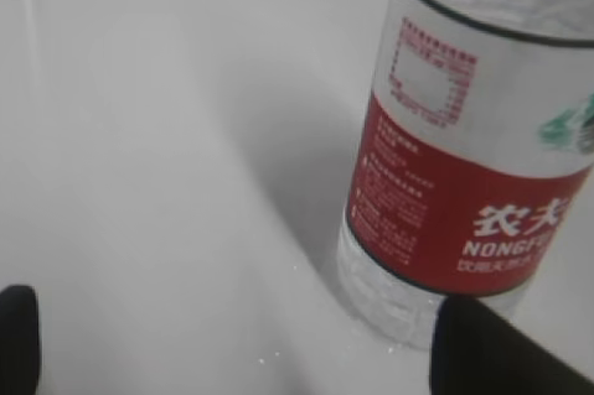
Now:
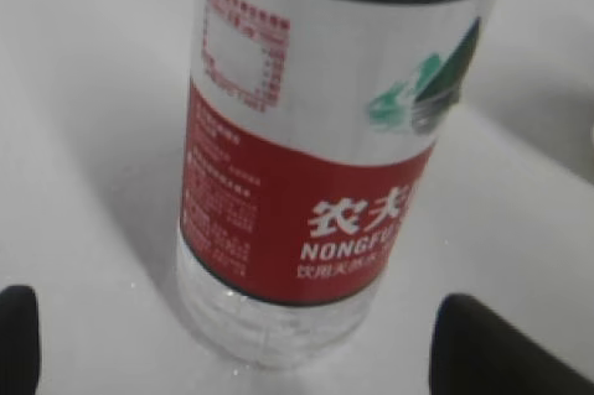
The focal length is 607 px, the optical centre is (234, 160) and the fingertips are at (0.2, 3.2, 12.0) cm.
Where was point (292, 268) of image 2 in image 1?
[453, 261]
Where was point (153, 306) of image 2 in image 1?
[312, 286]
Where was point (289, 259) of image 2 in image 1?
[451, 253]
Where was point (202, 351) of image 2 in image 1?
[358, 328]
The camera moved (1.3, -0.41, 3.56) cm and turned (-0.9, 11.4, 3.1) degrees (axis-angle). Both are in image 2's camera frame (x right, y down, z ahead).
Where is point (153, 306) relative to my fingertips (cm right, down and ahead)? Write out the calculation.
Same point in image 1: (312, 286)
Lens distortion: small
Without the rotation = (312, 286) rotated by (0.9, -11.4, -3.1) degrees = (197, 274)
Parallax in x = 197 - 153 = 44 px
Pixels from centre = 197 - 234 = -37 px
Depth = (focal length × move right - pixels from centre × move ahead) / parallax = (607 × 1.3 - (-37) × 3.56) / 44 = (789.1 - (-131.72)) / 44 = 920.82 / 44 = 20.9 cm
Right of the camera = (x - centre x) × depth / focal length = (153 - 234) × 20.9 / 607 = -2.8 cm
Down from the camera = (y - centre y) × depth / focal length = (306 - 160) × 20.9 / 607 = 5.0 cm
From the fingertips = (right, down, depth) - fingertips = (-2.8, 5.0, 20.9) - (0.2, 3.2, 12.0) = (-3.0, 1.8, 8.9) cm
Between the fingers? no
